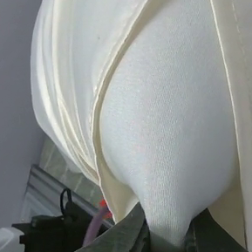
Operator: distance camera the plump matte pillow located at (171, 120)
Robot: Somewhere near 3.8 inches.
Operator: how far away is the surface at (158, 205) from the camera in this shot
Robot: The camera is 3.9 inches from the surface at (158, 205).
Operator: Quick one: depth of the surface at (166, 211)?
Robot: The surface at (166, 211) sits about 3.9 inches away.
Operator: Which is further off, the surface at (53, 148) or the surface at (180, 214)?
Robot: The surface at (53, 148).
